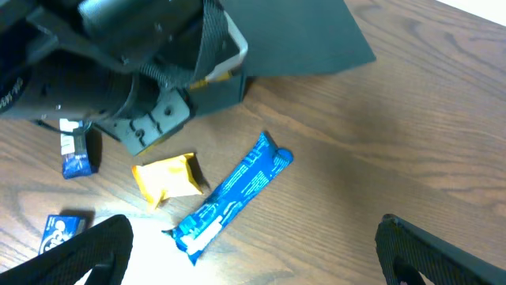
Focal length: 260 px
**Question:** Along the approach axis only, how far from the fingertips to the blue packet at x=267, y=159? In mm, please.
**Answer:** around 218 mm

**Question:** How far left or right should I steer the arm to line up with the small yellow packet at x=164, y=177? In mm, please.
**Answer:** left 110 mm

**Question:** The blue packet at x=267, y=159 - right of the hand or not? Answer yes or no.
**Answer:** yes

**Question:** In the direction the gripper is pointing, how far off is the small yellow packet at x=164, y=177? In mm, please.
**Answer:** around 202 mm

